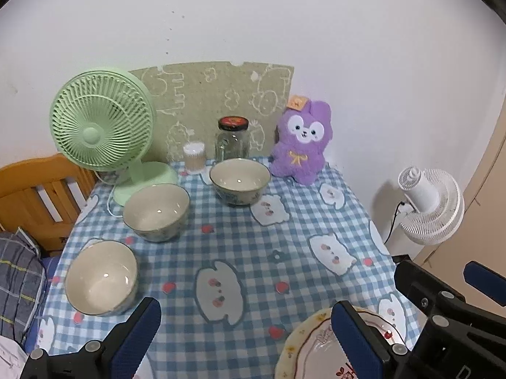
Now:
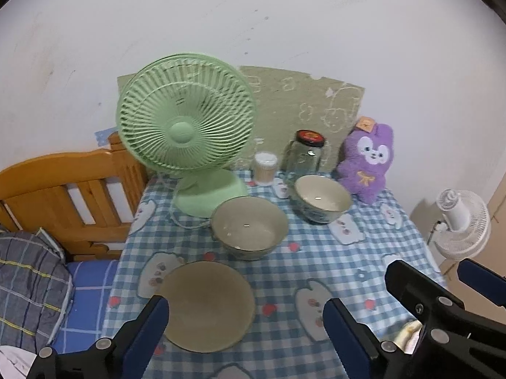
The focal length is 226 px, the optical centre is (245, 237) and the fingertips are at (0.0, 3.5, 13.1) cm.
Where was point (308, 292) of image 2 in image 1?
[212, 272]
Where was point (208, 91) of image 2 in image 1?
[106, 99]
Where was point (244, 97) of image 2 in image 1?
[139, 100]
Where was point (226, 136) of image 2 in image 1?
[127, 135]
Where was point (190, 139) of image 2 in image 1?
[97, 140]
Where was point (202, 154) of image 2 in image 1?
[110, 152]
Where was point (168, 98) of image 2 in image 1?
[79, 108]
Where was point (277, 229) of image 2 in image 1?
[181, 212]
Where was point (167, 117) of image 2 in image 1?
[81, 124]
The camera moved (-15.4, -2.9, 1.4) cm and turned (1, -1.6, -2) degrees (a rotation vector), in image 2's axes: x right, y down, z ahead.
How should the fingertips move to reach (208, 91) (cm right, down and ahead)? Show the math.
Same point in image 1: (106, 99)
Lens distortion: too large to triangulate
Estimated depth ≈ 23.9 cm
Right of the camera ≈ -4.6 cm
Down from the camera ≈ -18.5 cm
From the fingertips = (right, down, depth) - fingertips = (-4.6, -18.5, 23.9) - (0.0, 3.5, 13.1) = (-4.6, -22.0, 10.8) cm
Between the fingers? no
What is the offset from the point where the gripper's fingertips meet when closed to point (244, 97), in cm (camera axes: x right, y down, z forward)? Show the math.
Same point in image 1: (139, 100)
Lens distortion: too large to triangulate
Estimated depth ≈ 26.4 cm
Right of the camera ≈ -0.1 cm
Down from the camera ≈ -19.2 cm
From the fingertips = (right, down, depth) - fingertips = (-0.1, -19.2, 26.4) - (0.0, 3.5, 13.1) = (-0.1, -22.7, 13.3) cm
Between the fingers? no
